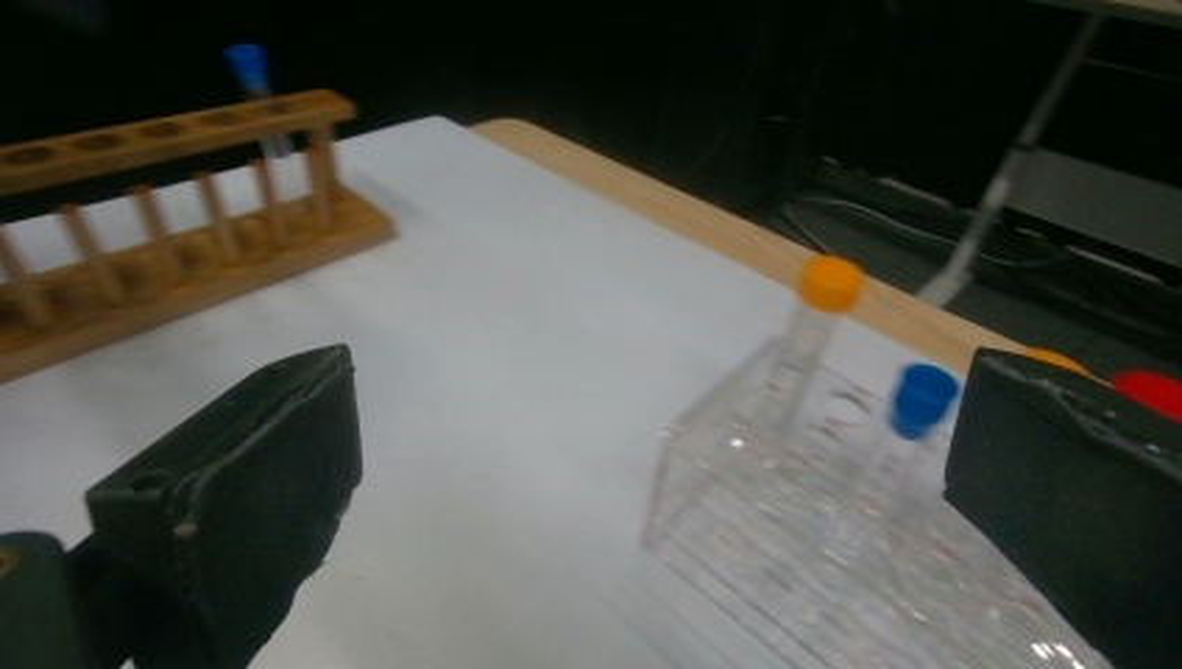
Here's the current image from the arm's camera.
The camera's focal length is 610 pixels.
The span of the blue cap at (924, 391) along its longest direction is 2.2 centimeters.
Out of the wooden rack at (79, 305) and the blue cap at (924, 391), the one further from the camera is the wooden rack.
